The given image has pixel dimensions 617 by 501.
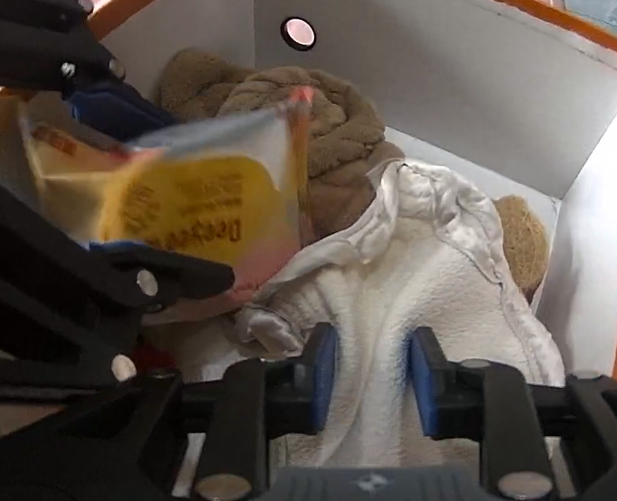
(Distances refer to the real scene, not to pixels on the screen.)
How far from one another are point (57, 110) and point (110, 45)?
4.0 cm

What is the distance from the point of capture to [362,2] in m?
0.241

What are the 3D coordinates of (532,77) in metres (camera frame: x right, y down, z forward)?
(0.108, -0.084, 0.222)

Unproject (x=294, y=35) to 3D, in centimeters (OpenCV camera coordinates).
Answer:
(-1.0, -12.1, 27.4)

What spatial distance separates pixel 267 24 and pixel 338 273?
18.5 cm

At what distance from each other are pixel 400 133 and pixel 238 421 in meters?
0.240

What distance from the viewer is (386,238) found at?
15.8 cm

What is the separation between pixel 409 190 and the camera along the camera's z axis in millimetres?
163

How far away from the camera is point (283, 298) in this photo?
0.157 meters

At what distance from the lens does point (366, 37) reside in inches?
10.07

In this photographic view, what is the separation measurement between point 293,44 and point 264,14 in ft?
0.081

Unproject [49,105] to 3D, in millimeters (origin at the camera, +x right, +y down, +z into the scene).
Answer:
(-98, -51, 167)

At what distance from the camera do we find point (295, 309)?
0.155 meters

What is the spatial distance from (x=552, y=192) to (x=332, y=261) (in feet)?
0.553

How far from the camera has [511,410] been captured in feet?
0.251

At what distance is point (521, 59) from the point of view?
219mm

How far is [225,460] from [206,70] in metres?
0.211

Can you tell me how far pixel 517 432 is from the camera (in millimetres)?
70
